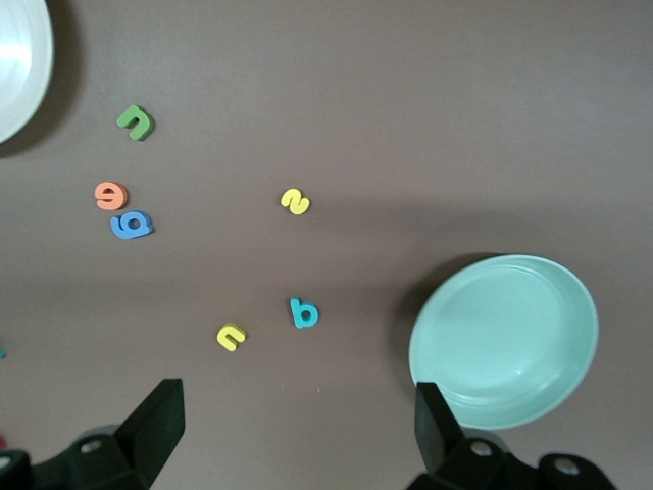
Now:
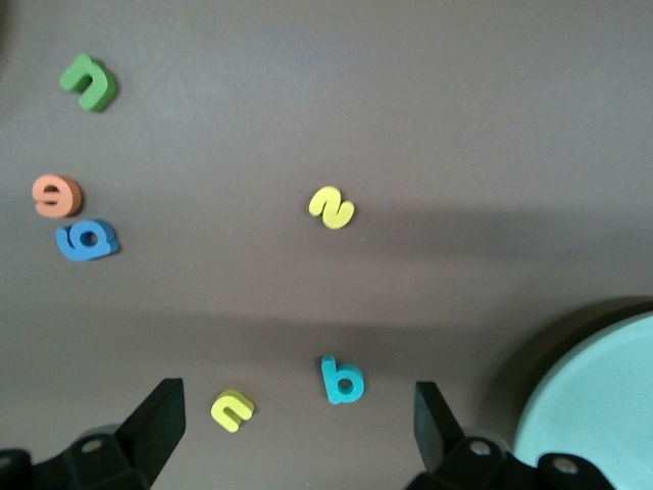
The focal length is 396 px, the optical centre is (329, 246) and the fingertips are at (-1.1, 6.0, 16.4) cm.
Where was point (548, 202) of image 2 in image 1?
[429, 195]
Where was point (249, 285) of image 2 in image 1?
[241, 252]
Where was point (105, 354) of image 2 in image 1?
[143, 302]
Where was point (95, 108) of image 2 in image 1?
[140, 138]
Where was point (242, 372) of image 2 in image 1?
[237, 310]
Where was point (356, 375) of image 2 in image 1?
[312, 308]
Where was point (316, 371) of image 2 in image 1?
[287, 306]
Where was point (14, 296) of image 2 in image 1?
[78, 264]
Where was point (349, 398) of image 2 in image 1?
[309, 323]
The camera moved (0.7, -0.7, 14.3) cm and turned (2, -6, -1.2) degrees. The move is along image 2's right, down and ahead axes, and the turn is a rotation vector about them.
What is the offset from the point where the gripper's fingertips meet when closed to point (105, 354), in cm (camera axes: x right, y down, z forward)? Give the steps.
Match in image 1: (143, 302)
Lens distortion: small
Without the rotation = (143, 302) rotated by (-2, 6, 1.2) degrees = (189, 310)
Parallax in x = 189 − 105 = 84 px
Pixels from centre = 189 − 329 = -140 px
Depth = (focal length × move right − pixels from centre × move ahead) / parallax = (396 × 0.7 − (-140) × 14.3) / 84 = (277.2 − (-2002)) / 84 = 2279.2 / 84 = 27.1 cm
Right of the camera ≈ -15.5 cm
Down from the camera ≈ 7.5 cm
Offset = (right, down, depth) − fingertips = (-15.5, 7.5, 27.1) − (-1.1, 6.0, 16.4) = (-14.4, 1.5, 10.7) cm
Is that point where the fingertips would close? no
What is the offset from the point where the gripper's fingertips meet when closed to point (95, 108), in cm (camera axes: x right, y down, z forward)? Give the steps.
Match in image 1: (140, 138)
Lens distortion: small
Without the rotation = (140, 138) rotated by (-2, 6, 1.2) degrees = (192, 154)
Parallax in x = 192 − 95 = 97 px
Pixels from centre = 192 − 329 = -137 px
Depth = (focal length × move right − pixels from centre × move ahead) / parallax = (396 × 0.7 − (-137) × 14.3) / 97 = (277.2 − (-1959.1)) / 97 = 2236.3 / 97 = 23.1 cm
Right of the camera ≈ -13.8 cm
Down from the camera ≈ -8.1 cm
Offset = (right, down, depth) − fingertips = (-13.8, -8.1, 23.1) − (-1.1, 6.0, 16.4) = (-12.7, -14.1, 6.7) cm
Is that point where the fingertips would close? no
